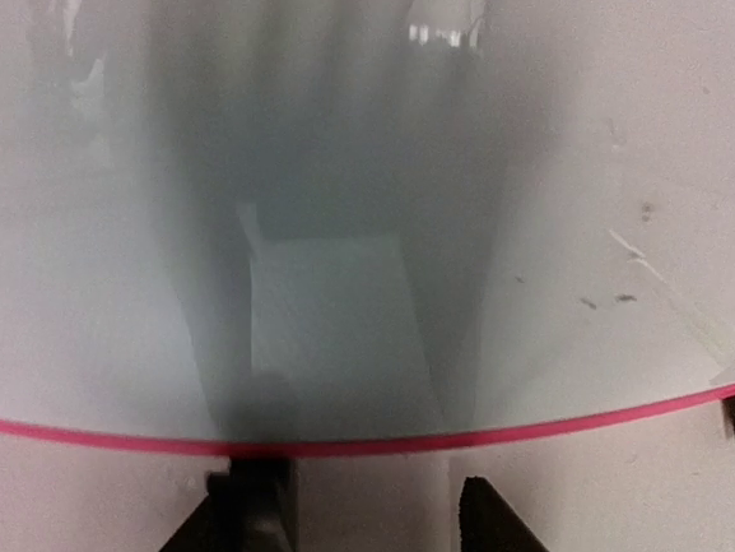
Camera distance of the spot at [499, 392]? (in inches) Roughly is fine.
4
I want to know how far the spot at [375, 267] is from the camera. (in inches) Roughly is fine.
3
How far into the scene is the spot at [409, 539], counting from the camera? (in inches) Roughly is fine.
4
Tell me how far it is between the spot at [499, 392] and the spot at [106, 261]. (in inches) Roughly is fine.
3
